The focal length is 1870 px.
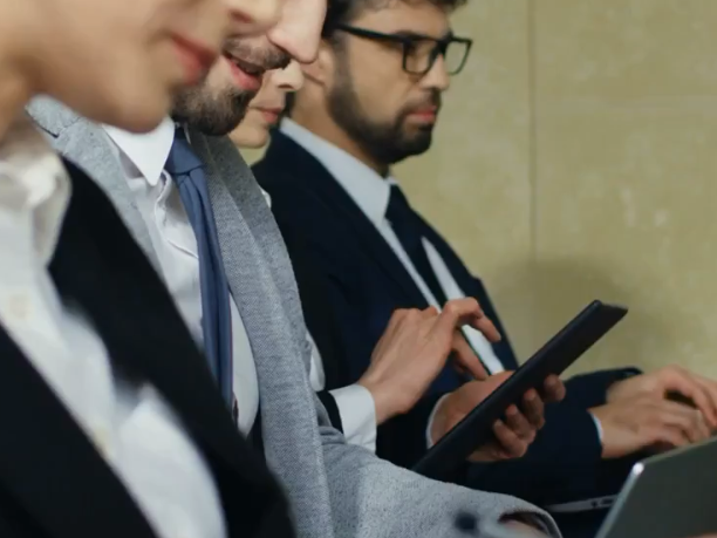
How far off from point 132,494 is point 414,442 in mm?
1689

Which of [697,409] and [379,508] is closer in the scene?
[379,508]

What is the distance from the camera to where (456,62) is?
3.87m

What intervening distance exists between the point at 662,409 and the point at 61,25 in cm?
195

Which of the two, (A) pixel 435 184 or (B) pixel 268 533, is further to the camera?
(A) pixel 435 184

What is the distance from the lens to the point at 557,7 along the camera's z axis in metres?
3.94

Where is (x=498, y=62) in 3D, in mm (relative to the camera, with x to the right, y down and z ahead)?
(290, -428, 3889)

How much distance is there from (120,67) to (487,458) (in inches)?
66.6

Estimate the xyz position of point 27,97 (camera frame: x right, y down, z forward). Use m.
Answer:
(-0.20, -0.10, 1.11)

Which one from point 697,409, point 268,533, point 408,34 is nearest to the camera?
point 268,533

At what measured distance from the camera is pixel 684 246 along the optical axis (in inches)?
159

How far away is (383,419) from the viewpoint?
2.45 meters

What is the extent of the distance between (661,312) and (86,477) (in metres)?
3.17

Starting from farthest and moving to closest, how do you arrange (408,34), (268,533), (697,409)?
(408,34) → (697,409) → (268,533)

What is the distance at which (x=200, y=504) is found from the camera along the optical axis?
112cm

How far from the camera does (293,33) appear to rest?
2026 millimetres

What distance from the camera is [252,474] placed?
115cm

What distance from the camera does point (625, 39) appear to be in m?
3.99

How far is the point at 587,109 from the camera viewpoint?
397cm

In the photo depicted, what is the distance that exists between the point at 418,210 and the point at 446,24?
48 centimetres

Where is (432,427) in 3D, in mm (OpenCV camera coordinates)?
(103, 219, 2620)

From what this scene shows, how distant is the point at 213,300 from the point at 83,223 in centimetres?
62

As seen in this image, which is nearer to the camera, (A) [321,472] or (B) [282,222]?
(A) [321,472]
